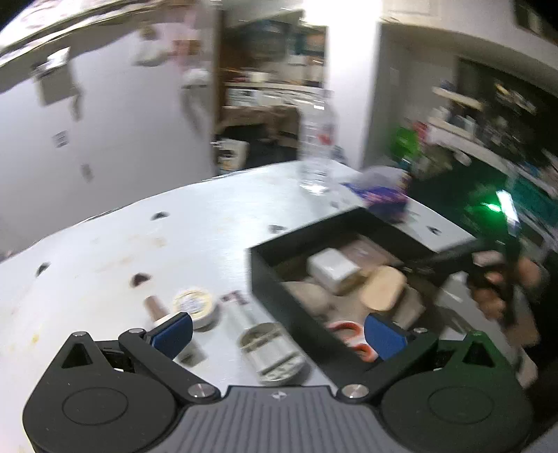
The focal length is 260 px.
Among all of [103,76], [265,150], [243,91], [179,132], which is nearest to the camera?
[103,76]

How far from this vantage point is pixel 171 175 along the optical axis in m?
1.030

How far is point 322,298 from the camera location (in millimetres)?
281

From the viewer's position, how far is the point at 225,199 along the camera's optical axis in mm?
505

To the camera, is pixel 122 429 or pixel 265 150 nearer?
pixel 122 429

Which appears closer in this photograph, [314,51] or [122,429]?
[122,429]

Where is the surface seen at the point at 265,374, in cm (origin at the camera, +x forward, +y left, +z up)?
(22.0, 1.2, -11.0)

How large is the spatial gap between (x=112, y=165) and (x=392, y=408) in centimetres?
111.9

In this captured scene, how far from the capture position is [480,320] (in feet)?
0.936

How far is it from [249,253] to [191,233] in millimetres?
176

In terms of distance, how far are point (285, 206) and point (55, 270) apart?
1.444 ft

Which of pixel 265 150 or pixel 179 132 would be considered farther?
pixel 265 150

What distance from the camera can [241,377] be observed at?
0.757ft

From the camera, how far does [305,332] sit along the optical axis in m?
0.237

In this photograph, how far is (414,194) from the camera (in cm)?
151.8

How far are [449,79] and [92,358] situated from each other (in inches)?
84.21

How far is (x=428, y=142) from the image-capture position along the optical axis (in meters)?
1.301

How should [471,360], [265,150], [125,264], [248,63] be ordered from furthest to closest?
[248,63]
[265,150]
[125,264]
[471,360]

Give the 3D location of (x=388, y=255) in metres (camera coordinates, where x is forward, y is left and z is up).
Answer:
(0.354, -0.159, -0.002)

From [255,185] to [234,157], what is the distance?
0.601 m

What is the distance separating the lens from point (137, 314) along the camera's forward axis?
0.909 feet

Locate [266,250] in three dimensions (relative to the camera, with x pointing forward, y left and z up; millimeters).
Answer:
(297, 13, 5)

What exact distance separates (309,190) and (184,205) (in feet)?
0.867
